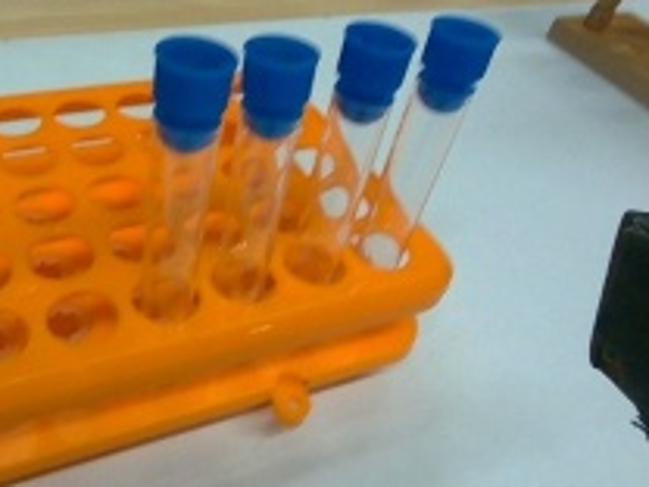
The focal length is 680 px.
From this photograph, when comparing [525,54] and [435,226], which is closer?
[435,226]

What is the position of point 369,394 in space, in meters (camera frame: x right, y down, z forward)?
(0.013, 0.049, 0.229)

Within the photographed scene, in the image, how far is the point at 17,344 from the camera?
0.522ft

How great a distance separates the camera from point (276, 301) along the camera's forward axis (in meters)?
0.183

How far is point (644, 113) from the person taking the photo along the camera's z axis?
419 millimetres

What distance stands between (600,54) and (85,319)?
0.380m

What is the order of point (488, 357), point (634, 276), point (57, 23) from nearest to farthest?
point (634, 276)
point (488, 357)
point (57, 23)

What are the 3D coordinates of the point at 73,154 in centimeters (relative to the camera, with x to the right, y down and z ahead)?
(-8.1, -2.9, 20.9)

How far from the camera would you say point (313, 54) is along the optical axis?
145 mm

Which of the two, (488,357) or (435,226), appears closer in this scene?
(488,357)

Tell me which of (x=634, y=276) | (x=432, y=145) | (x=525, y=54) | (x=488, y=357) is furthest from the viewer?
(x=525, y=54)

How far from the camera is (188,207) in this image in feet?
0.487

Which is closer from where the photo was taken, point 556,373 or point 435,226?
point 556,373

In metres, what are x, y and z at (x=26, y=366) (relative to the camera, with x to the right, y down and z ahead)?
(-0.069, 0.029, 0.150)

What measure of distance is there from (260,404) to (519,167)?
0.650 feet

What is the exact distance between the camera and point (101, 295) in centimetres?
17.0

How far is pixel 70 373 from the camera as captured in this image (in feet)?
0.504

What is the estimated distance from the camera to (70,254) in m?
0.183

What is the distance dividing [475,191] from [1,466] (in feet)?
0.775

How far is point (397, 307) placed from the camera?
7.98 inches

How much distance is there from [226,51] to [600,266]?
22.6cm

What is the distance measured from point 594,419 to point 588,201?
0.128m

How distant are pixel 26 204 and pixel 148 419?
2.88 inches
